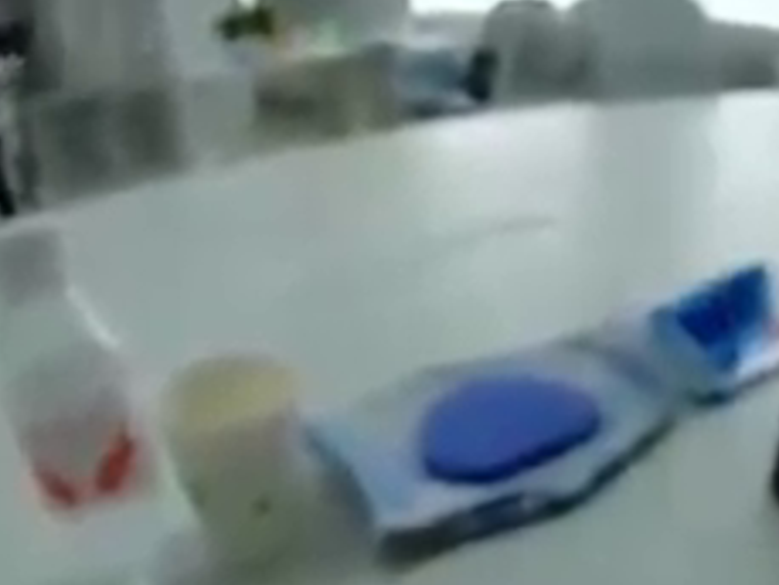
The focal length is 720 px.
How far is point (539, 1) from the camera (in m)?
2.636
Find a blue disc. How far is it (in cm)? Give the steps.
Position in the image: (488, 430)
Endpoints: (423, 430), (600, 430)
Span in pixels = 600 − 423 = 177 px
Actual span ≈ 9.8 cm
Depth = focal length × actual span ÷ span in pixels = 720 × 9.8 ÷ 177 = 39.9 cm
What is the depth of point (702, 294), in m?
0.477
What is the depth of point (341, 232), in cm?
73.3
